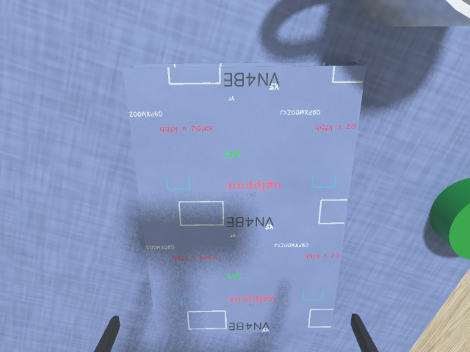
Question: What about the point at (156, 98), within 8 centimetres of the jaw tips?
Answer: Nope

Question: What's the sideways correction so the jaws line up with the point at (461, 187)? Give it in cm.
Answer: 14.6 centimetres to the right

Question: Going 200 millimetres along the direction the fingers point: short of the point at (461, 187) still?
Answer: Nope

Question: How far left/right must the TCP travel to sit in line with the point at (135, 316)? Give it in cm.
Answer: 7.7 centimetres to the left

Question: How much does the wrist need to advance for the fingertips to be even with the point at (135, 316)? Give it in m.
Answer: 0.112 metres

